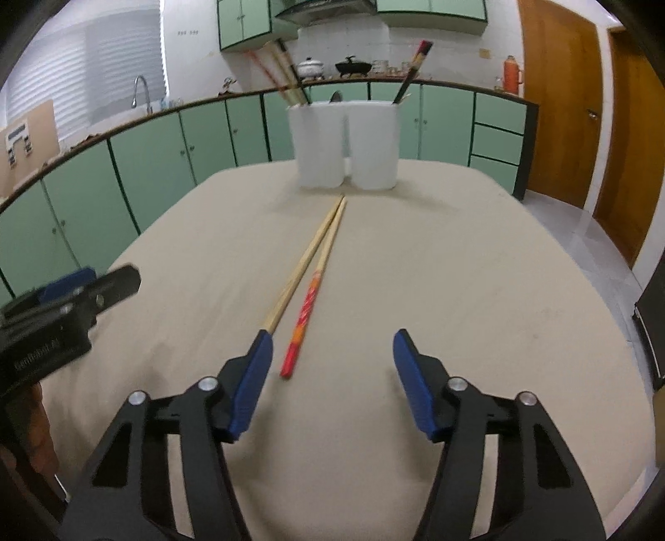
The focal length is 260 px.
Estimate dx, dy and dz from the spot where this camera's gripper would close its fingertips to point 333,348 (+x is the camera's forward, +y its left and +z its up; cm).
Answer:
(1.9, 0.2, -1.0)

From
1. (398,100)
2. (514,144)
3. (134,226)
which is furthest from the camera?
(514,144)

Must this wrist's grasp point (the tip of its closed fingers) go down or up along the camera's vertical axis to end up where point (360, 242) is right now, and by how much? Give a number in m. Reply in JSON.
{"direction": "up", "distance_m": 0.064}

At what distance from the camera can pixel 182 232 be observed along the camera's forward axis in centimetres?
28.3

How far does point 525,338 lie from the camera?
0.446ft

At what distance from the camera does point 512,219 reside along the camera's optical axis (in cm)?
26.4

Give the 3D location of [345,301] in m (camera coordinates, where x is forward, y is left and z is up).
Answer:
(0.179, -0.008, -0.020)

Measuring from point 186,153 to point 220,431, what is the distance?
1.71 m

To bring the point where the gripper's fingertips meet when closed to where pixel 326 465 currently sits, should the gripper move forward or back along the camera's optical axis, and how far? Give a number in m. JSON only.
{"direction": "back", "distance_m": 0.035}

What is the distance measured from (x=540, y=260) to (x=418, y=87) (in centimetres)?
167.9

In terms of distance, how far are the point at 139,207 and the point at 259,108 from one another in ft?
4.33

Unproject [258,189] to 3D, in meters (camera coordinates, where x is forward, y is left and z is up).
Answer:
(0.371, 0.118, 0.128)

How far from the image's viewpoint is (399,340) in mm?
111

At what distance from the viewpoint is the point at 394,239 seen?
0.782ft

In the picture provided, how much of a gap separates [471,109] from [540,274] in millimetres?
1668

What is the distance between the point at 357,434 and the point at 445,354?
71 millimetres

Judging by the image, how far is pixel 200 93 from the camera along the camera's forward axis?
1643mm

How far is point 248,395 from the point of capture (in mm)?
80

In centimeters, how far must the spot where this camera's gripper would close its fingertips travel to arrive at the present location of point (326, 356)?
2.1

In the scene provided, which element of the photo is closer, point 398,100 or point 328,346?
point 328,346

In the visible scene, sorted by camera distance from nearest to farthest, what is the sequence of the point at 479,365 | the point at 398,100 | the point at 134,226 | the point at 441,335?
the point at 479,365 → the point at 441,335 → the point at 398,100 → the point at 134,226

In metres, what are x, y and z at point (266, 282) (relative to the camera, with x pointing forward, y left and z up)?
(0.199, 0.054, -0.008)

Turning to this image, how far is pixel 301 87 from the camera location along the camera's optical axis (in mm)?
250

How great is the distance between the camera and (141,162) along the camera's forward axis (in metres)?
1.03

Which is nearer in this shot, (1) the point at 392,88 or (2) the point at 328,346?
(2) the point at 328,346

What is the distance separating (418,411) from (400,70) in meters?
2.07

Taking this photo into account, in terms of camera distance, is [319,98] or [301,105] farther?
[319,98]
